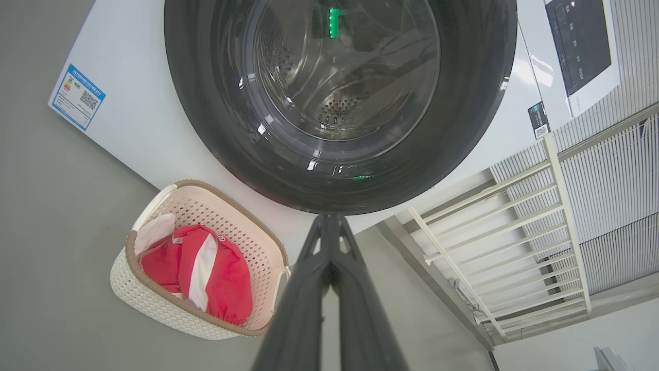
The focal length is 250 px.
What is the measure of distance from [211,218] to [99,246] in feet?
0.610

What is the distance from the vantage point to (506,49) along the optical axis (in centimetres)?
32.4

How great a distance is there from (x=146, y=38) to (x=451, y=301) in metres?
2.128

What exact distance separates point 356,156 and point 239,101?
0.222 m

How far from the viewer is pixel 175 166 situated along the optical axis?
1.636 feet

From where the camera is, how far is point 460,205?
1582 mm

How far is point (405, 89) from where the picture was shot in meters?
0.404

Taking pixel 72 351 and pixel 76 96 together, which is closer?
pixel 72 351

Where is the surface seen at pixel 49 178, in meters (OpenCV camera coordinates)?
(-0.464, -0.002, 0.396)

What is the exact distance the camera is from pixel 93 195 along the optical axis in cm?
43.8

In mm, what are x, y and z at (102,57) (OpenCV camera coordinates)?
(-365, -196, 389)

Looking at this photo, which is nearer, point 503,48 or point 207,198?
point 503,48

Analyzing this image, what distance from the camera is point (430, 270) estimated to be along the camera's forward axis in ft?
5.718

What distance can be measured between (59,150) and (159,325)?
35.7 centimetres

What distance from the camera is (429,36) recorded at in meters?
0.355

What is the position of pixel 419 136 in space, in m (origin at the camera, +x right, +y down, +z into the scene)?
(0.150, -0.071, 0.416)

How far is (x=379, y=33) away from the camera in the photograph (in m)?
0.374

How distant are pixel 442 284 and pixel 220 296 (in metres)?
1.780

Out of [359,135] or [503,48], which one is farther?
[359,135]

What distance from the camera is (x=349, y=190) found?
466 millimetres

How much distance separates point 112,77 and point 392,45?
1.507ft
